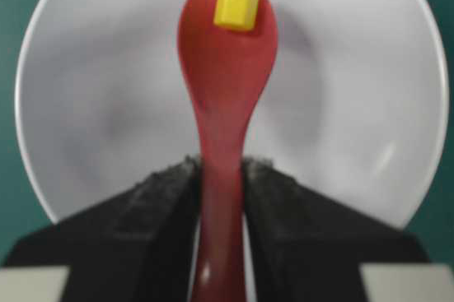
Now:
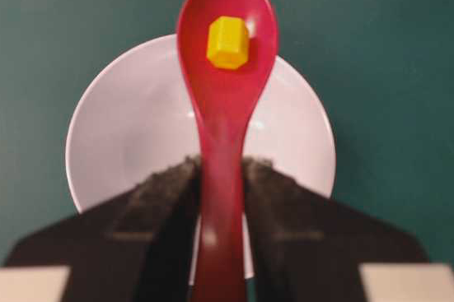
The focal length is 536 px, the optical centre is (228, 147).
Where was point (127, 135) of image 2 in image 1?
[118, 68]
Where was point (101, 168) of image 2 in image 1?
[83, 129]
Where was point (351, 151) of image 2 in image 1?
out of view
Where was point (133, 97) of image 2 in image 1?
[115, 11]
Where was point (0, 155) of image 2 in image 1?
out of view
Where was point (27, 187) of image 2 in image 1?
[0, 152]
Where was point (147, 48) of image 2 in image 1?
out of view
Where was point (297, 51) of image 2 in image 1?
out of view
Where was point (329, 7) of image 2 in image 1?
out of view
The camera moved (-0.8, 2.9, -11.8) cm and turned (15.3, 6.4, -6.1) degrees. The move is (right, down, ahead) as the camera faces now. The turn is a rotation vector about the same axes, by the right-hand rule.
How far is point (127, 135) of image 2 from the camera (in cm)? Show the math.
Match in image 1: (118, 68)
Lens distortion: small
Corrected for the turn = (118, 68) rotated by (-15.3, -6.4, 6.1) degrees = (56, 197)
Shift in x = 56 - 127 = -71 px
Pixels from centre = 56 - 228 = -172 px
Depth = (focal length * move right - pixels from centre * move ahead) / shift = (536 * (-0.8) - (-172) * (-11.8)) / (-71) = (-428.8 - 2029.6) / (-71) = -2458.4 / (-71) = 34.6 cm
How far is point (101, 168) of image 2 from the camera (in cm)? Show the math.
Match in image 1: (83, 129)
Lens distortion: small
Corrected for the turn = (83, 129) rotated by (-15.3, -6.4, 6.1) degrees = (7, 257)
Shift in x = 7 - 101 = -94 px
Pixels from centre = 7 - 228 = -221 px
Depth = (focal length * move right - pixels from centre * move ahead) / shift = (536 * (-0.8) - (-221) * (-11.8)) / (-94) = (-428.8 - 2607.8) / (-94) = -3036.6 / (-94) = 32.3 cm
